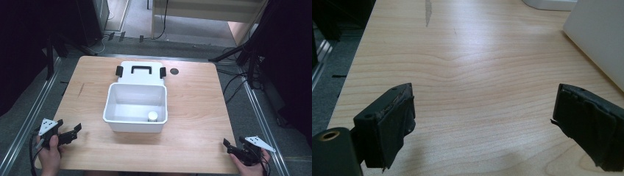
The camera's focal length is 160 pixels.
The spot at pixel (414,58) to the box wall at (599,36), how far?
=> 8.1 inches
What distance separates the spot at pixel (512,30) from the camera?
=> 8.7 inches
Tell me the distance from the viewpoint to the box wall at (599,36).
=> 7.1 inches
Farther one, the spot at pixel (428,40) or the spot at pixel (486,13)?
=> The spot at pixel (486,13)
